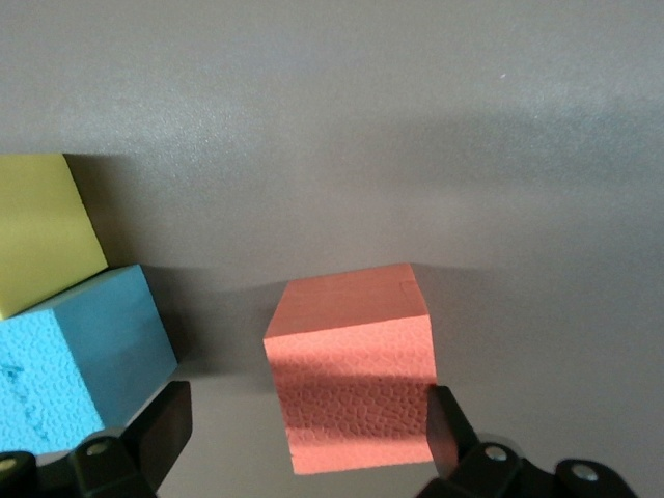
Teleop here, how wide is the orange block at <354, 362> so I can set the jaws? Report lengths in centimeters.
5.8 cm

If you stretched a string from the orange block at <354, 362> straight to the light blue block at <84, 362>, how long would it be? Report lengths in centimeters.
10.5 cm

Measure the orange block at <354, 362> for me, longest side. Report lengths in centimeters.
8.2 cm

How far away from the viewer does the orange block at <354, 362> sit? Report lengths in centimeters.
14.2 cm

At what distance from the camera does the light blue block at <84, 362> appear? Report lengths in centimeters.
15.6 cm

